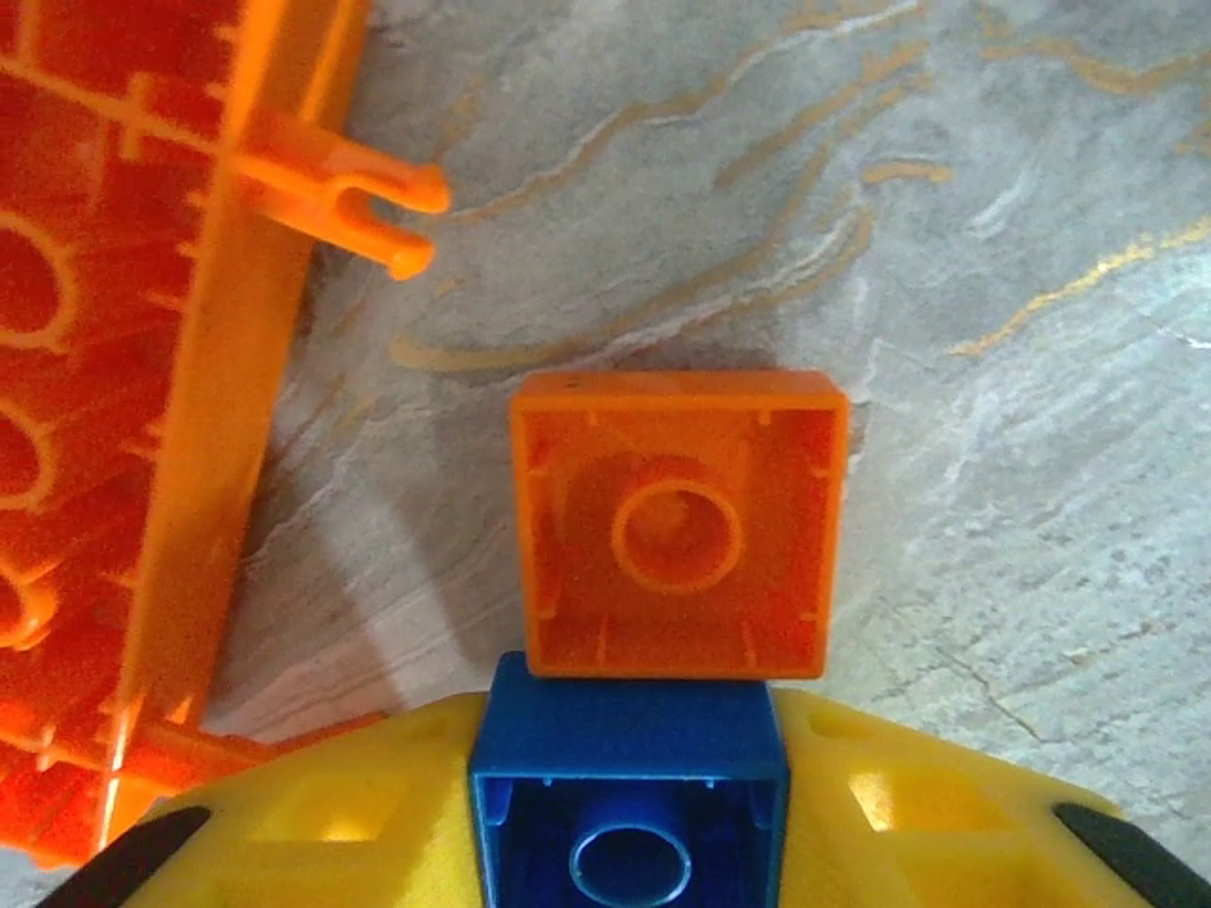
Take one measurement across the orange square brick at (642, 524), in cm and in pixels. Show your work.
Physical span ≈ 3.1 cm
Endpoints: (519, 524), (837, 524)
Apparent span = 837 - 519 = 318 px
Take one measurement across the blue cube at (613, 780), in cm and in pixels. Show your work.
Physical span ≈ 3.2 cm
Endpoints: (470, 780), (788, 780)
Apparent span = 788 - 470 = 318 px
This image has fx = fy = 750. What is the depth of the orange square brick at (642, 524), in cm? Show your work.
Distance from the camera = focal length × physical span / apparent span = 750 × 3.1 / 318 = 7.3 cm
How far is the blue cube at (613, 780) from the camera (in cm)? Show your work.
Distance from the camera = focal length × physical span / apparent span = 750 × 3.2 / 318 = 7.5 cm
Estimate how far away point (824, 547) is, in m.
0.07
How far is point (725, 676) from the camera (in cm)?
7.9
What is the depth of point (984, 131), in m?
0.07
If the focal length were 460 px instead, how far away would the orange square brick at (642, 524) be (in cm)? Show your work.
Distance from the camera = focal length × physical span / apparent span = 460 × 3.1 / 318 = 4.5 cm
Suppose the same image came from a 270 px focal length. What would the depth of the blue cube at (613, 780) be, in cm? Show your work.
Distance from the camera = focal length × physical span / apparent span = 270 × 3.2 / 318 = 2.7 cm
